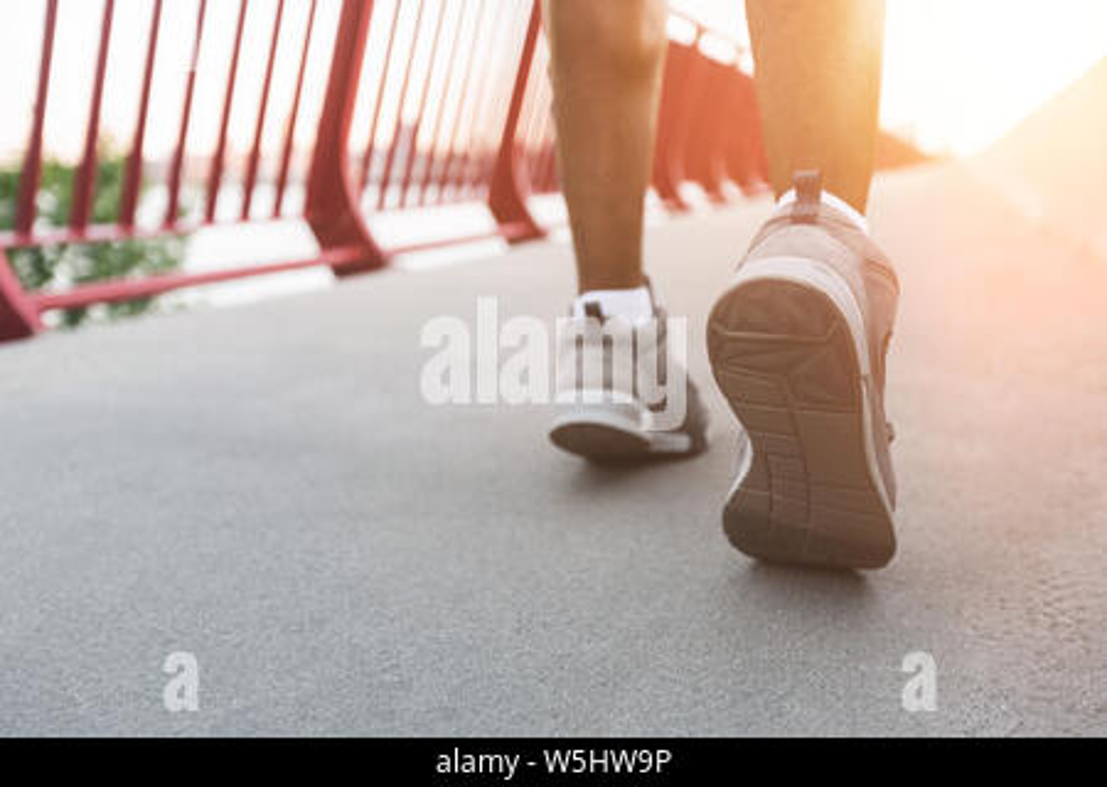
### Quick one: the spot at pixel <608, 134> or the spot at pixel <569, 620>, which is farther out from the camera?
The spot at pixel <608, 134>.

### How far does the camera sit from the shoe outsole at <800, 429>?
41.7 in.

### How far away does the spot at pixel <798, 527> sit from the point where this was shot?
43.6 in.

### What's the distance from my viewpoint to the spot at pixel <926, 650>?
40.5 in.

